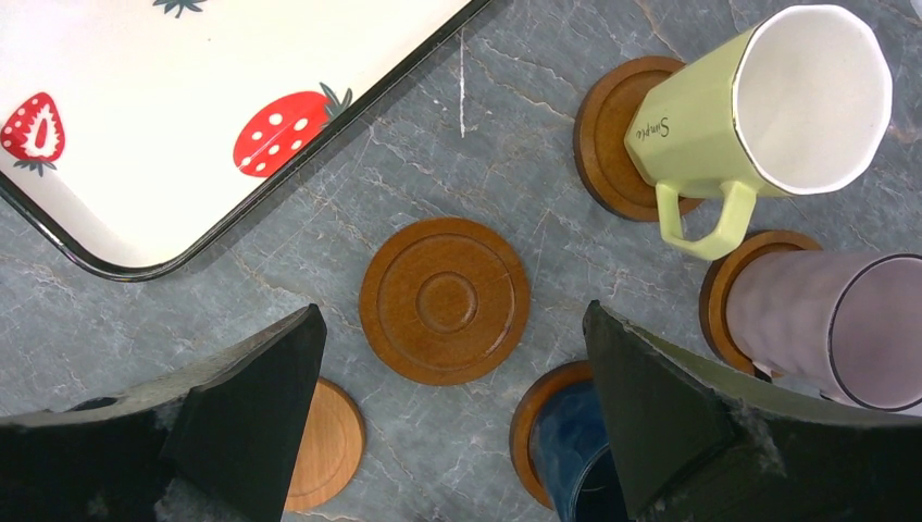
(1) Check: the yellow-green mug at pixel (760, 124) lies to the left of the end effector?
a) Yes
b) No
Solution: b
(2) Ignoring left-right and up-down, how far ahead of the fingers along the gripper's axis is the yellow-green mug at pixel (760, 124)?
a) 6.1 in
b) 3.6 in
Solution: a
